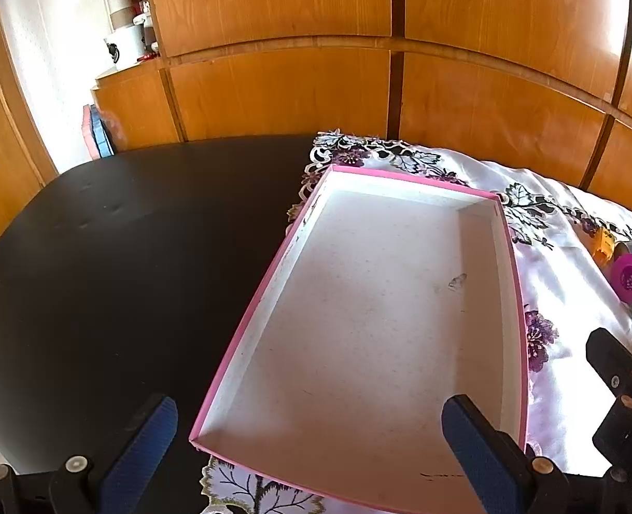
<question>is the surface at (542, 241) closer than 10 cm to the camera
True or false?</question>
<answer>False.</answer>
<question>Compute the depth of the surface at (48, 273) in camera coordinates. Report lengths in cm. Roughly is fine. Leave out the unit.</question>
<answer>31</answer>
<question>Please tell me whether the surface at (468, 160) or the surface at (284, 449) is farther from the camera.</question>
<answer>surface at (468, 160)</answer>
